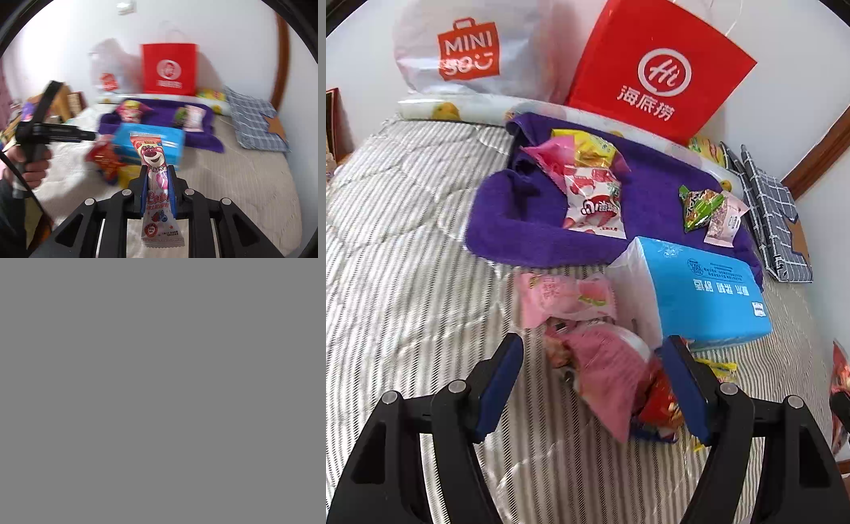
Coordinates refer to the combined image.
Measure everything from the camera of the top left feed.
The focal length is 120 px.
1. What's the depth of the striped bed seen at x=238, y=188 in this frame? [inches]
8.3 inches
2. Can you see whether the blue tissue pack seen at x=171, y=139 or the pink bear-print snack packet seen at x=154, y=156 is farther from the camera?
the blue tissue pack
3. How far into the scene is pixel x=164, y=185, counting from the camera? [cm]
10.2 centimeters
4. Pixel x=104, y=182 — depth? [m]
0.241 meters
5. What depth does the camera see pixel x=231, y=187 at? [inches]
8.5 inches
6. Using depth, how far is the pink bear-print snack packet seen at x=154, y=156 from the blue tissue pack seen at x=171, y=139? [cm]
13.9 centimeters
